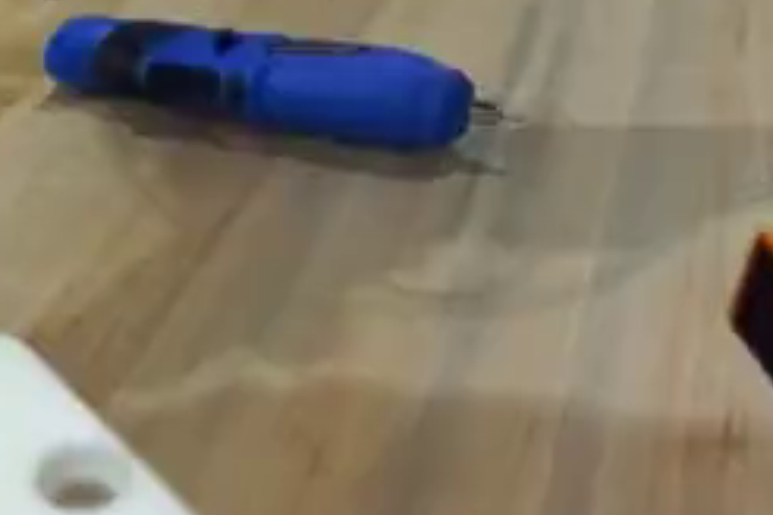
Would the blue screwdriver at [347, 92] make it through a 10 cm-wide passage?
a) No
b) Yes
b) Yes

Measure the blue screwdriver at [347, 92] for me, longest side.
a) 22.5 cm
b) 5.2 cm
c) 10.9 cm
a) 22.5 cm

